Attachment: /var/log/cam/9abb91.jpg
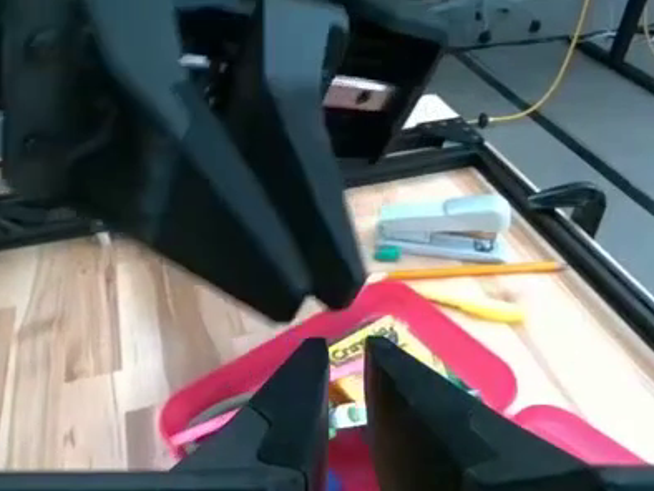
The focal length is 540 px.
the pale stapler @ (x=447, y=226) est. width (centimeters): 4.9
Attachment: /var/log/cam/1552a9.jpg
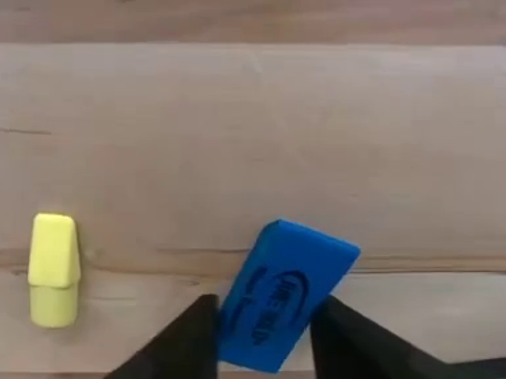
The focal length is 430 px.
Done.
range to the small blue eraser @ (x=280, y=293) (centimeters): 9.5
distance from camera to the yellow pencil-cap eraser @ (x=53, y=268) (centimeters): 9.7
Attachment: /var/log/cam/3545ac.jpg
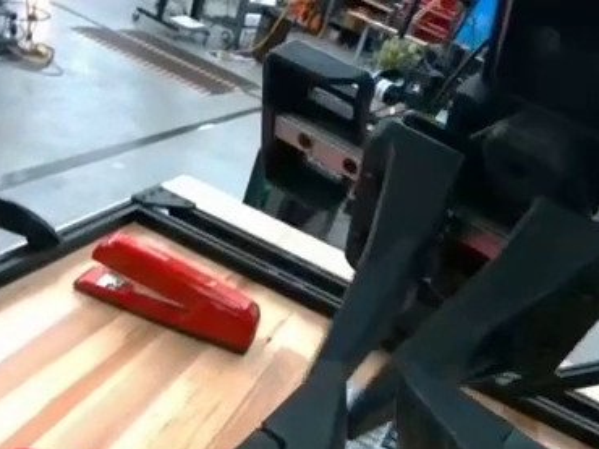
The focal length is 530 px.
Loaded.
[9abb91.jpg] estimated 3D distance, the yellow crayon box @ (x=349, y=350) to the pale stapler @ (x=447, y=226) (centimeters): 17.0
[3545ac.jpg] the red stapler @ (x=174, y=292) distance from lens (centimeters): 50.2
